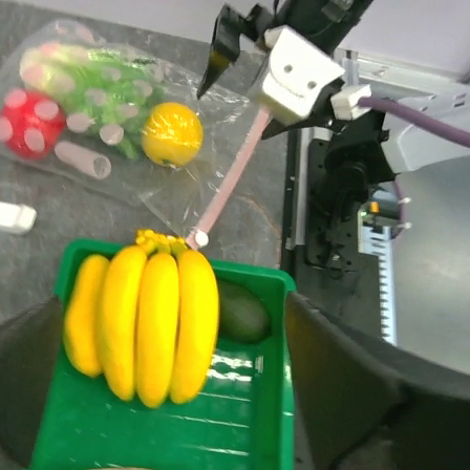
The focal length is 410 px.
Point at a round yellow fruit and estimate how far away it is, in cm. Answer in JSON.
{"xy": [173, 128], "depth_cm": 49.2}
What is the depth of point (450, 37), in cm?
63.4
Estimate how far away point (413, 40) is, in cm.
65.0
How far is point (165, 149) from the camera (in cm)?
50.1
